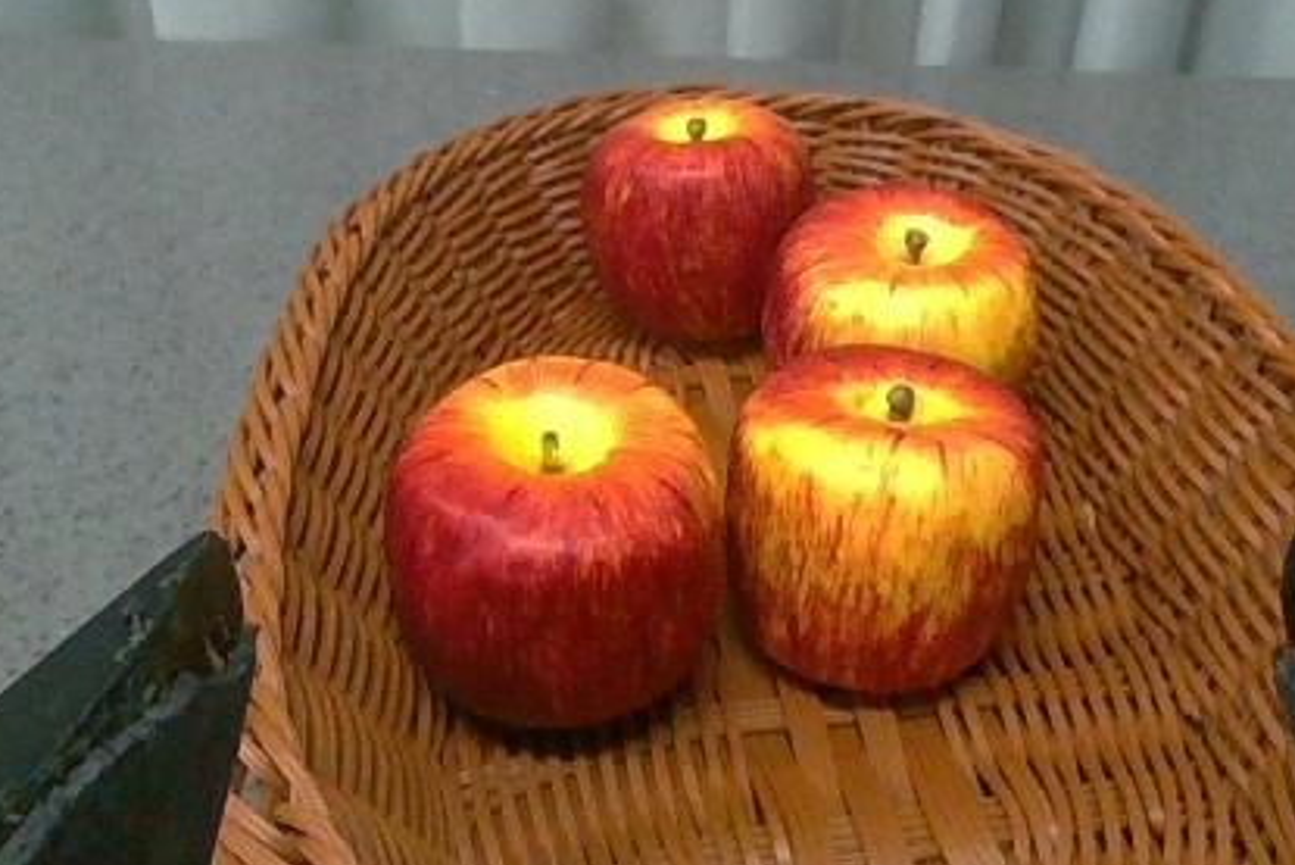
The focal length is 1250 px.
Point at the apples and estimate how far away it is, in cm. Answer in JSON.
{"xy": [884, 516], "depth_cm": 23.9}
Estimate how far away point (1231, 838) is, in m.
0.233
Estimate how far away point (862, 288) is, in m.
0.305
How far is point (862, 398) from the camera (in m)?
0.262
